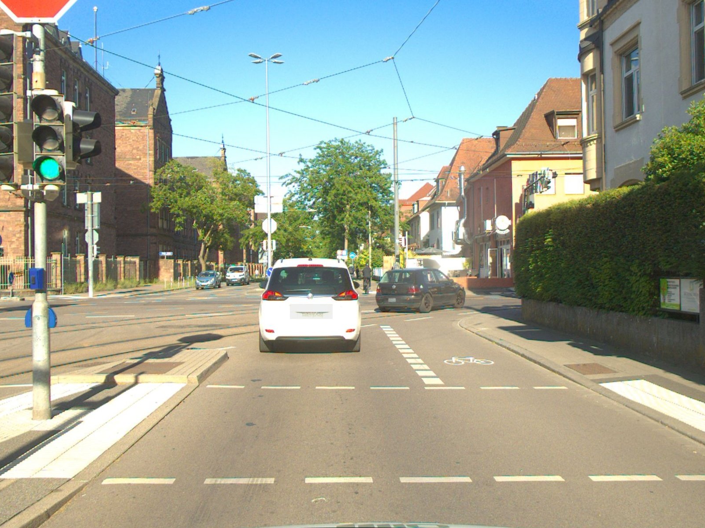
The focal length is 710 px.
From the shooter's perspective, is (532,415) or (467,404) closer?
(532,415)

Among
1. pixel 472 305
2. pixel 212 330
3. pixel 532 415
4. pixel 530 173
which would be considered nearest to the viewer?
pixel 532 415

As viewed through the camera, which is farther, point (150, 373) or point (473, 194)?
point (473, 194)

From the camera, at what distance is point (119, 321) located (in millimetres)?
20095

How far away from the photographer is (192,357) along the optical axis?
10972 mm

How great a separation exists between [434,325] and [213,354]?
794cm

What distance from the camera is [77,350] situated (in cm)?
1330

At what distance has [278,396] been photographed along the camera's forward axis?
849 centimetres

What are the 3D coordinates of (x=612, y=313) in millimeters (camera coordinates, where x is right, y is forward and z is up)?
(4557, 12457, -820)

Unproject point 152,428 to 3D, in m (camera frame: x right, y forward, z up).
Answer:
(-1.87, 6.64, -1.46)

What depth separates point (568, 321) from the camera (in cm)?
1478

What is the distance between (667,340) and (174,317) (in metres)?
14.6

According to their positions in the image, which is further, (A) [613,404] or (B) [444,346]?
(B) [444,346]

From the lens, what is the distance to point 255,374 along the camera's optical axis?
10040 mm

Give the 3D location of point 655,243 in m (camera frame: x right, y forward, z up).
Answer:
(4.50, 10.56, 0.30)

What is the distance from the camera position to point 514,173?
41.6 m

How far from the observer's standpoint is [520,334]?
14777mm

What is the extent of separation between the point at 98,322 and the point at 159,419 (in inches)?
552

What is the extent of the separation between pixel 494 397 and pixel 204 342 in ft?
24.8

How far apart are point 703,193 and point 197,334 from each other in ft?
35.7

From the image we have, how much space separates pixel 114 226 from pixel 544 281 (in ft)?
181

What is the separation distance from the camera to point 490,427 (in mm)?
6814

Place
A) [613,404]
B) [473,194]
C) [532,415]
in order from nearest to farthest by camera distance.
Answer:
[532,415] → [613,404] → [473,194]
